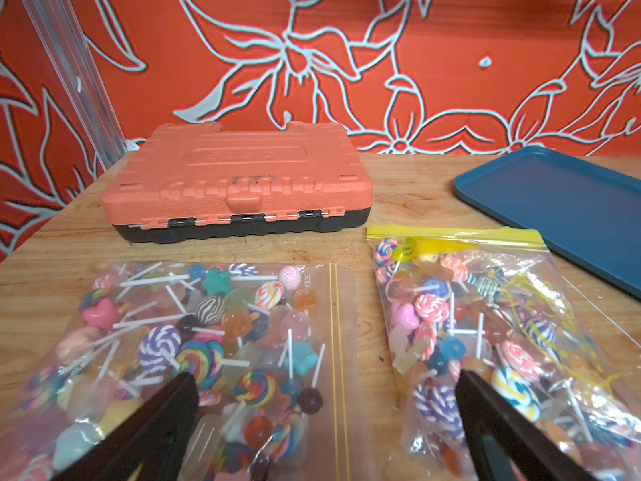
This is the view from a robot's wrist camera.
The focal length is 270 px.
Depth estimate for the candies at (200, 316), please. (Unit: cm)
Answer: approximately 19.8 cm
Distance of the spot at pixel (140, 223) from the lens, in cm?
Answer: approximately 26.3 cm
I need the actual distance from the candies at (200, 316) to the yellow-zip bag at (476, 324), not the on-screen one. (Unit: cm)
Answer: approximately 19.6 cm
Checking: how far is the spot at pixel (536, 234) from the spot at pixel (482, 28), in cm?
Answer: approximately 32.6 cm
